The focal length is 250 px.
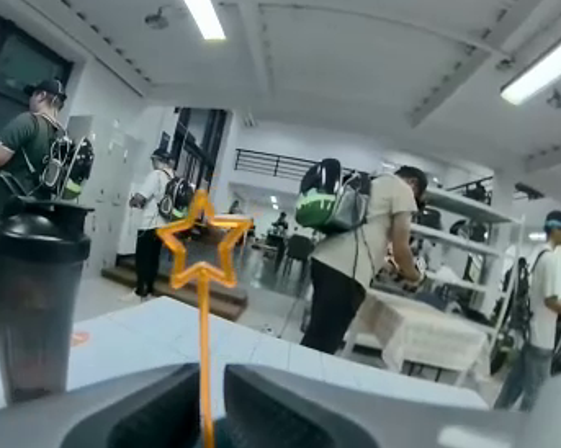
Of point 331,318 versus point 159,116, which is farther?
point 159,116

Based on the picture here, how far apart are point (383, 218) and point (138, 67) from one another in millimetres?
3523

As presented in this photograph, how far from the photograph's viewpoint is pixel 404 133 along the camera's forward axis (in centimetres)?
323.6

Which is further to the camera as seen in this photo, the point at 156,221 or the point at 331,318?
the point at 156,221

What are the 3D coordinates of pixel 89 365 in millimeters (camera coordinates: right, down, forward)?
(-245, 193, 231)

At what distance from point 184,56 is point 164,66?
408 millimetres

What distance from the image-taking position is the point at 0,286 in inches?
4.27

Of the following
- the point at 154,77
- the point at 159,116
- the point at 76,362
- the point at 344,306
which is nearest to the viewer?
the point at 76,362

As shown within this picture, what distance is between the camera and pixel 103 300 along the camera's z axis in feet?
6.278

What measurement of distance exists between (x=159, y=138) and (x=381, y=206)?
395.7 cm

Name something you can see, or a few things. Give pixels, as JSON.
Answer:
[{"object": "orange star stick", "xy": [203, 236]}]

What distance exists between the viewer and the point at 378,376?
0.463 metres

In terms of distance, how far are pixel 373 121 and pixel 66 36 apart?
3.799 metres

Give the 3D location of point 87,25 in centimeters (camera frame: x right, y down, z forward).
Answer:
(-192.4, -231.0, 177.7)

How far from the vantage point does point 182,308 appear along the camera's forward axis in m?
0.544

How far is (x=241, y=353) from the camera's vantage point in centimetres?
41.8

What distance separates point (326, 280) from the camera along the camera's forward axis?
1.295 metres

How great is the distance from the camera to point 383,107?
3.180m
